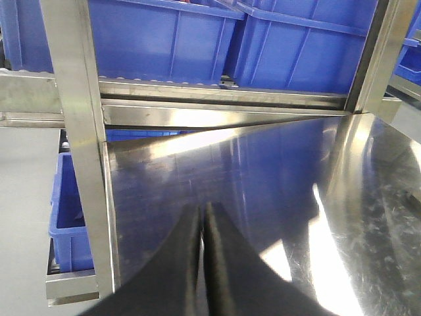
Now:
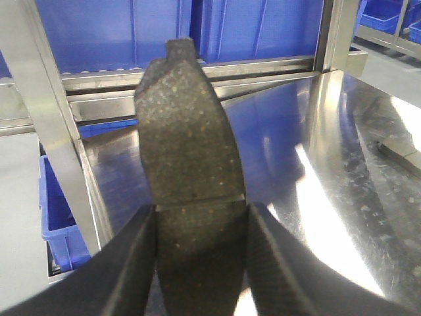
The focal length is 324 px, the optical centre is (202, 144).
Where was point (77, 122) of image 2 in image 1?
[105, 125]
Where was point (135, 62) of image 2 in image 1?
[169, 76]
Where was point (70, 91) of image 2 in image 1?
[104, 94]
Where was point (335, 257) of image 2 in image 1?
[353, 305]
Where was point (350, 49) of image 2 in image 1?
[385, 94]
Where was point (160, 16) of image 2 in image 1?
[202, 35]
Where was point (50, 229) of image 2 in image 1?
[57, 226]
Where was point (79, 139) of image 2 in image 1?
[105, 141]
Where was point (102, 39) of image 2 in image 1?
[143, 49]
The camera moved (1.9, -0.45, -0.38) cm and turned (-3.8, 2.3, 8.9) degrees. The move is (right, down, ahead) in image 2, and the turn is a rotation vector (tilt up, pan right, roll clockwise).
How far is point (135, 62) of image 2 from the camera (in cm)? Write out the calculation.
Match in image 1: (169, 76)
Lens distortion: small
Corrected for the turn = (169, 76) rotated by (3.8, -2.3, -8.9) degrees = (143, 60)
Parallax in x = 143 − 135 = 8 px, too small to triangulate
Estimated depth ≈ 71.0 cm
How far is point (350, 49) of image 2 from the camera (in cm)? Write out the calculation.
Match in image 1: (385, 94)
Lens distortion: small
Corrected for the turn = (385, 94) rotated by (3.8, -2.3, -8.9) degrees = (359, 46)
Parallax in x = 359 − 350 = 9 px, too small to triangulate
Estimated depth ≈ 87.7 cm
